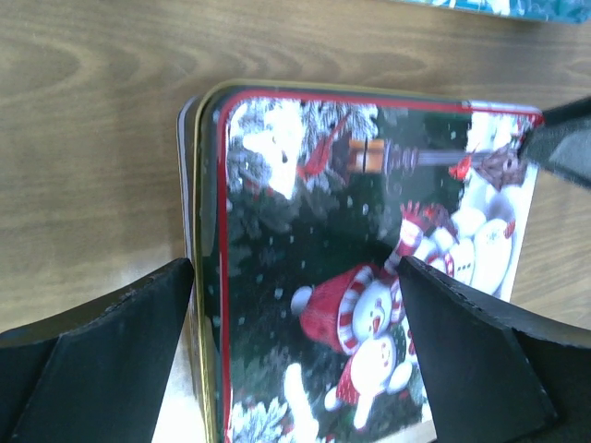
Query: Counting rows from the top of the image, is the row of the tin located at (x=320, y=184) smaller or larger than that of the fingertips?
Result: smaller
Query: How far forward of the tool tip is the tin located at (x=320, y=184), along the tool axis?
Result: 0.012 meters
